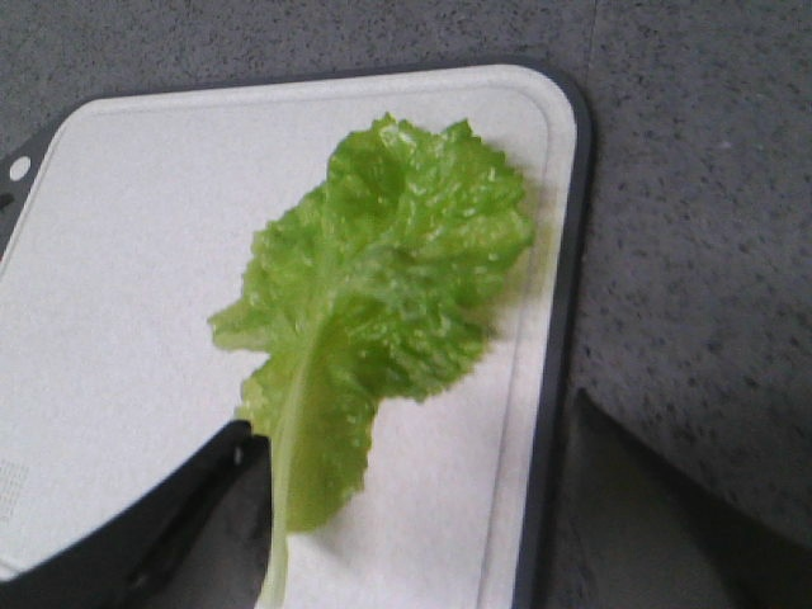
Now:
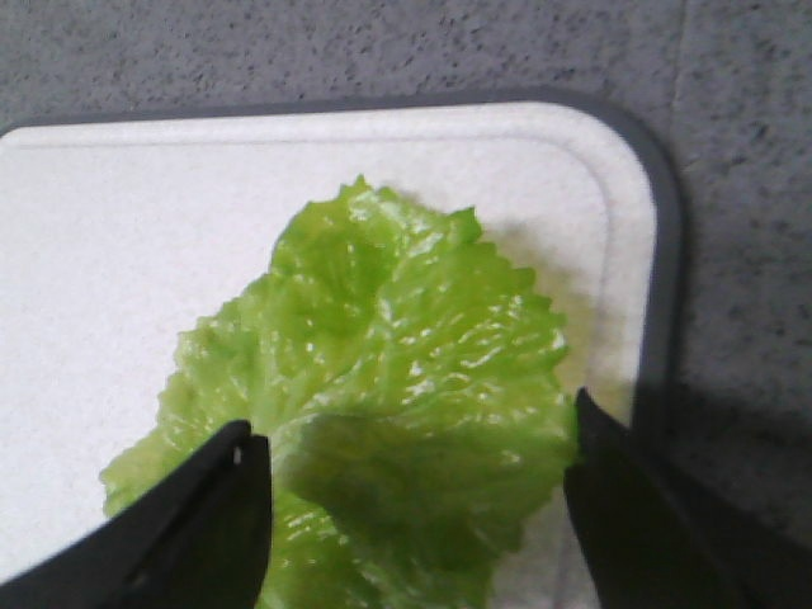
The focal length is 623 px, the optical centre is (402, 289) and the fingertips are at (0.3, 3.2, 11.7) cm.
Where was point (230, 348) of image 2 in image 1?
[293, 238]
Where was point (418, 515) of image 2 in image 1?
[435, 296]
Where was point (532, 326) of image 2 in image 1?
[503, 185]
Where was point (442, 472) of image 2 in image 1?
[450, 271]
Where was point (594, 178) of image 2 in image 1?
[540, 110]
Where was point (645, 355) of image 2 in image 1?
[569, 209]
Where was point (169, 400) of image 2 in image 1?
[249, 277]
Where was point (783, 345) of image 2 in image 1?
[649, 201]
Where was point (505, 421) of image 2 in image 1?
[488, 240]
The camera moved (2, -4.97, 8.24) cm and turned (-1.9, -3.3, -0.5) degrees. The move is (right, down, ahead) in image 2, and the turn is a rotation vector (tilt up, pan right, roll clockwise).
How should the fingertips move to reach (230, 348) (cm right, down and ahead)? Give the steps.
Match in image 1: (293, 238)
Lens distortion: small
Corrected for the turn = (293, 238) rotated by (1.9, 3.3, 0.5) degrees = (330, 217)
Disparity in y = 217 − 348 = -131 px
Pixels from centre = 217 − 289 = -72 px
Depth = (focal length × move down − pixels from centre × move ahead) / disparity = (623 × (-4.97) − (-72) × 8.24) / (-131) = (-3096.31 − (-593.28)) / (-131) = -2503.03 / (-131) = 19.1 cm
Right of the camera = (x − centre x) × depth / focal length = (230 − 402) × 19.1 / 623 = -5.3 cm
Down from the camera = (y − centre y) × depth / focal length = (348 − 289) × 19.1 / 623 = 1.8 cm
From the fingertips = (right, down, depth) − fingertips = (-5.3, 1.8, 19.1) − (0.3, 3.2, 11.7) = (-5.6, -1.4, 7.4) cm
Would closing now pinch that exact spot? no
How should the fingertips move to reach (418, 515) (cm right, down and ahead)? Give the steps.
Match in image 1: (435, 296)
Lens distortion: small
Corrected for the turn = (435, 296) rotated by (1.9, 3.3, 0.5) degrees = (471, 276)
Disparity in y = 276 − 515 = -239 px
Pixels from centre = 276 − 289 = -13 px
Depth = (focal length × move down − pixels from centre × move ahead) / disparity = (623 × (-4.97) − (-13) × 8.24) / (-239) = (-3096.31 − (-107.12)) / (-239) = -2989.19 / (-239) = 12.5 cm
Right of the camera = (x − centre x) × depth / focal length = (418 − 402) × 12.5 / 623 = 0.3 cm
Down from the camera = (y − centre y) × depth / focal length = (515 − 289) × 12.5 / 623 = 4.5 cm
From the fingertips = (right, down, depth) − fingertips = (0.3, 4.5, 12.5) − (0.3, 3.2, 11.7) = (0.0, 1.3, 0.8) cm
Would closing now pinch that exact spot? maybe
